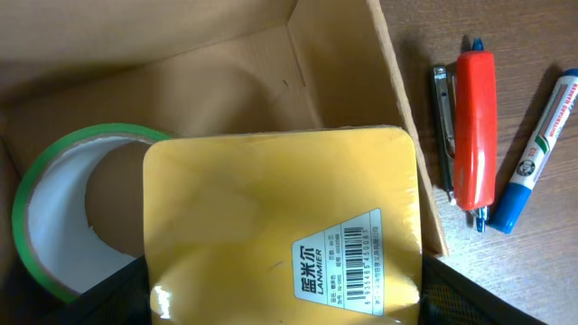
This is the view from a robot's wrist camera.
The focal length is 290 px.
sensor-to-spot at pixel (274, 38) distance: 19.2 centimetres
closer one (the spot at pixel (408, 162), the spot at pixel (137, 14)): the spot at pixel (408, 162)
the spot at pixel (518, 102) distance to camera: 23.1 centimetres
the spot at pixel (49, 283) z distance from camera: 13.7 centimetres
